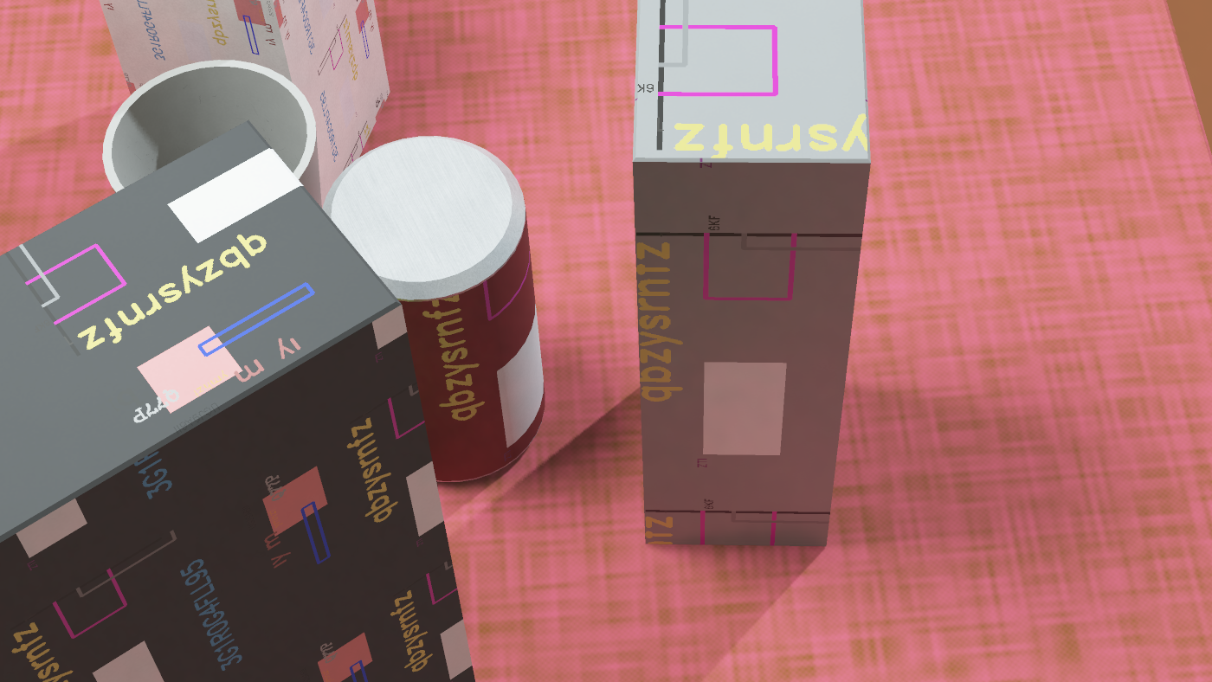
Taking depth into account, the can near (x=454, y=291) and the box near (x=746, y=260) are 4.2 in apart.
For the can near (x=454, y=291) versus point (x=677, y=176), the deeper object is the can near (x=454, y=291).
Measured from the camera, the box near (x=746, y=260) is 23.7 in away.
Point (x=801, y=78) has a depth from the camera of 22.8 in.
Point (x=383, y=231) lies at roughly 26.4 in from the camera.
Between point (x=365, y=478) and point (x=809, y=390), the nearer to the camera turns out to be point (x=365, y=478).
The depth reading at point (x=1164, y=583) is 28.7 in.
